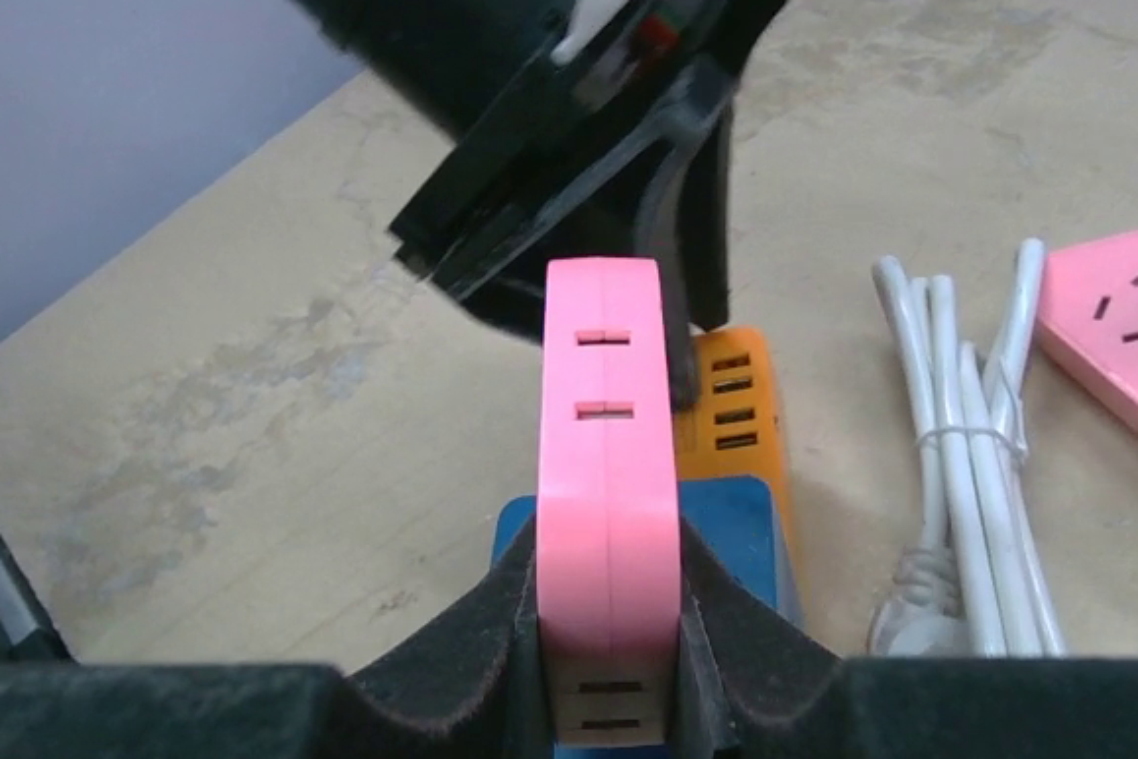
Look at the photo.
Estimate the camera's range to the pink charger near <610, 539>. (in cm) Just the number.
10
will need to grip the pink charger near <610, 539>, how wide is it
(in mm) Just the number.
16
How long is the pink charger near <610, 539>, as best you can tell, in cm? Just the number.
7
